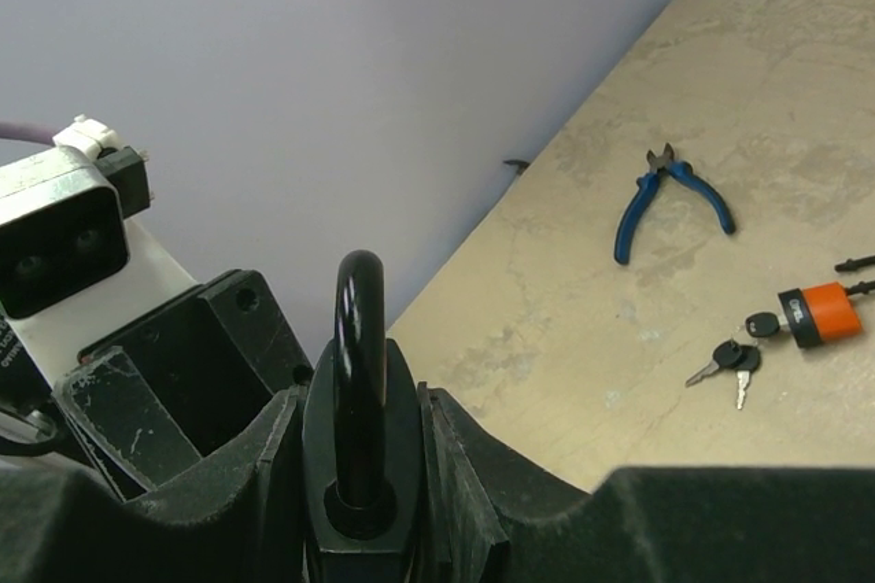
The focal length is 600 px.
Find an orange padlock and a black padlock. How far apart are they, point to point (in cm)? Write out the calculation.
Orange padlock: at (823, 310), depth ≈ 44.7 cm
Black padlock: at (360, 402), depth ≈ 9.5 cm
Gap in the image plane ≈ 34.4 cm
Depth gap = 44.7 − 9.5 = 35.2 cm
Straight-line distance = √(gap in the image plane² + depth gap²) = √(34.4² + 35.2²) = 49.2 cm
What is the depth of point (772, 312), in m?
0.495
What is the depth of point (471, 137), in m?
0.824
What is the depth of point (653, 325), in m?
0.563
